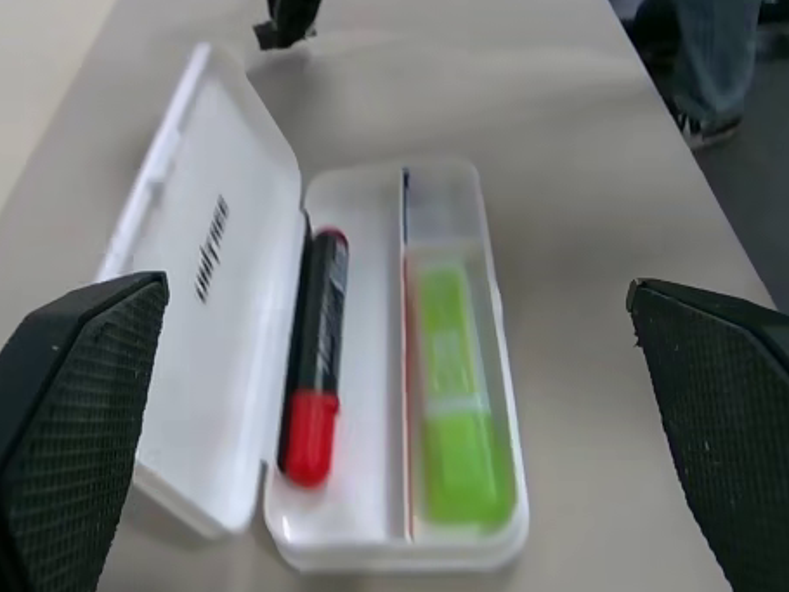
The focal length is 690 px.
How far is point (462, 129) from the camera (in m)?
0.36
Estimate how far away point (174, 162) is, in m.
0.23
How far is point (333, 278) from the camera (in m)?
0.28
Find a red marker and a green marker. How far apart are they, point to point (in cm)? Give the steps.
Red marker: at (314, 349), depth ≈ 24.8 cm
Green marker: at (465, 460), depth ≈ 21.4 cm
Gap across the image ≈ 5.8 cm
Depth gap = 24.8 - 21.4 = 3.4 cm
Total distance = sqrt(gap across the image^2 + depth gap^2) = sqrt(5.8^2 + 3.4^2) = 6.7 cm
